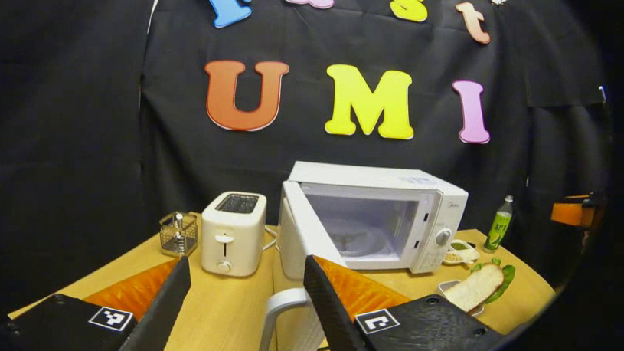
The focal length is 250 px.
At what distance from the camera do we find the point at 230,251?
0.423 meters

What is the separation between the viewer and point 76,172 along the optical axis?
454mm

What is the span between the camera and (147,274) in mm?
96

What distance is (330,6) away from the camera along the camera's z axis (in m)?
0.726

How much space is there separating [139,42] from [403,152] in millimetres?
1039

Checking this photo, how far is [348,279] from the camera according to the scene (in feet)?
0.389

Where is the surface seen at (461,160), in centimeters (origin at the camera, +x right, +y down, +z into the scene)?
(59.8, -4.9, 83.9)

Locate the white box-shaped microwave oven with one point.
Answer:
[381,216]

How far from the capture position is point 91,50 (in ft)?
1.309

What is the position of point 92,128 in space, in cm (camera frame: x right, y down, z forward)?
(-63.1, -14.6, 48.7)

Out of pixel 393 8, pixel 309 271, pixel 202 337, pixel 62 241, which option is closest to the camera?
pixel 309 271

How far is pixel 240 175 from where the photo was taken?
2.622ft

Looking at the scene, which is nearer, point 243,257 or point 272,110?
point 243,257

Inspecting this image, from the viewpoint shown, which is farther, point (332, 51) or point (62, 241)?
point (332, 51)

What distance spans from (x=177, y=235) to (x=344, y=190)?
1.214ft

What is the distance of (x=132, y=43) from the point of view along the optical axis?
53.8 cm

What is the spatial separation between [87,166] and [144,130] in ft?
0.873

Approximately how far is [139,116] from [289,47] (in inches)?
23.87
